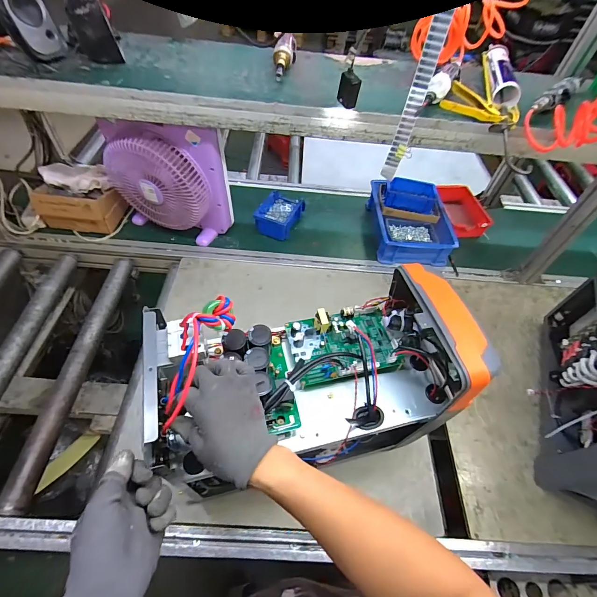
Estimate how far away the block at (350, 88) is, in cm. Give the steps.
Edge pixels: (352, 68), (343, 107)
True size ≈ 7.0 cm
Size in the image = √((352 - 343)² + (107 - 68)²) = 40 px
Focal length ≈ 340 px
Distance = focal length × true size / size in the image = 340 × 7.0 / 40 = 59.5 cm
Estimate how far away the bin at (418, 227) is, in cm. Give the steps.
Edge pixels: (371, 220), (450, 220)
True size ≈ 23.7 cm
Size in the image = 450 - 371 = 79 px
Distance = focal length × true size / size in the image = 340 × 23.7 / 79 = 102.0 cm
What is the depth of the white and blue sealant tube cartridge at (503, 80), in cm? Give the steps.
Edge pixels: (501, 44), (505, 107)
True size ≈ 13.8 cm
Size in the image = √((505 - 501)² + (107 - 44)²) = 63 px
Distance = focal length × true size / size in the image = 340 × 13.8 / 63 = 74.5 cm
